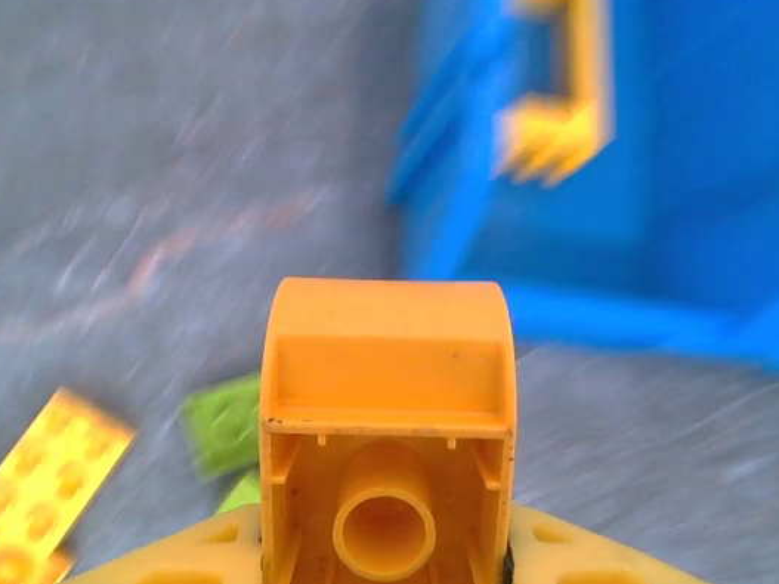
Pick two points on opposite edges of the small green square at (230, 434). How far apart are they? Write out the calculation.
Actual span ≈ 3.3 cm
Edge pixels: (217, 386), (240, 467)
Span in the image = √((240 − 217)² + (467 − 386)²) = 84 px
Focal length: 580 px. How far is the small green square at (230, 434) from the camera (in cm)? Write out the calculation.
Distance from the camera = focal length × actual span / span in the image = 580 × 3.3 / 84 = 22.8 cm
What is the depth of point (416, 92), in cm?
28.3
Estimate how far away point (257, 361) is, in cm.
24.9
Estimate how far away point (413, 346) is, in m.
0.07
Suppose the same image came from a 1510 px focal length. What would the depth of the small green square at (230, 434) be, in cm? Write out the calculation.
Distance from the camera = focal length × actual span / span in the image = 1510 × 3.3 / 84 = 59.3 cm
